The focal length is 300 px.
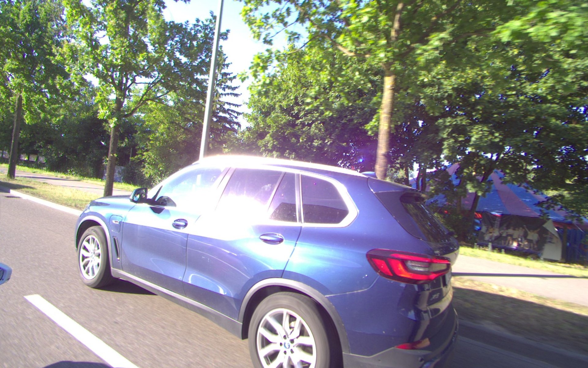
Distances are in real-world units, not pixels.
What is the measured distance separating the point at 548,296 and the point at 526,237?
1126cm

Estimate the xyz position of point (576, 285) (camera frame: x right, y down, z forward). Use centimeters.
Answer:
(628, 200, 676)

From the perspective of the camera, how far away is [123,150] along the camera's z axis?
30.2 m

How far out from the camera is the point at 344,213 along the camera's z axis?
2.24 metres

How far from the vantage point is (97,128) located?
29.9 m

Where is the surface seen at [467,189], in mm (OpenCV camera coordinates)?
(7389, -90, 12955)

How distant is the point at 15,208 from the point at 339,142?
11.4m

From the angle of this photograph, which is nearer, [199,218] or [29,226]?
[199,218]

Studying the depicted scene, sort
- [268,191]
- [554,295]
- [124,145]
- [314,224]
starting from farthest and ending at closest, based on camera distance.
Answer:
[124,145]
[554,295]
[268,191]
[314,224]

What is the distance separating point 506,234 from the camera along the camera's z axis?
15.4m

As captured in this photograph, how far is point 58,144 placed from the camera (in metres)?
31.6

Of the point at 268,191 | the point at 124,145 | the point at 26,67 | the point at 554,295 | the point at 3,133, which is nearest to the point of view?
the point at 268,191

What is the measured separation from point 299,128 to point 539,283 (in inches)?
475

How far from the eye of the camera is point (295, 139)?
1596 centimetres

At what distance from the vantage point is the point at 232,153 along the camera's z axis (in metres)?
20.1

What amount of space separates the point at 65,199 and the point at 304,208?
12.0 meters

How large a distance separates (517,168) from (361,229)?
43.4 ft

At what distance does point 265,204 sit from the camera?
9.72ft

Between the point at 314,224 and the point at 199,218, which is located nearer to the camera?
the point at 314,224

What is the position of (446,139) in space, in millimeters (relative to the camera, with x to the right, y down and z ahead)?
(5784, -1953, 11607)

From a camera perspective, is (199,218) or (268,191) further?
(199,218)

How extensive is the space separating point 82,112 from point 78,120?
99cm

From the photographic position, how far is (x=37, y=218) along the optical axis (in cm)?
779
